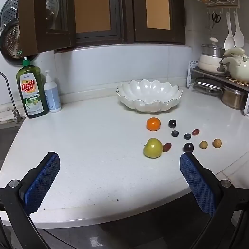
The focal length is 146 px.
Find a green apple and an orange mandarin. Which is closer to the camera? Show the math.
Green apple: at (153, 148), depth ≈ 32.8 cm
Orange mandarin: at (153, 124), depth ≈ 43.8 cm
Depths: 32.8 < 43.8
Closer to the camera: green apple
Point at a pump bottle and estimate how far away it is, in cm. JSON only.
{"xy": [52, 95], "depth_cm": 56.3}
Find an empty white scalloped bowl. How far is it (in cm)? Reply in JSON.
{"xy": [149, 95], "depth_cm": 69.1}
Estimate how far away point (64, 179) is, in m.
0.29
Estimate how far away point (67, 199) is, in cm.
24.4
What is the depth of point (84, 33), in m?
0.71
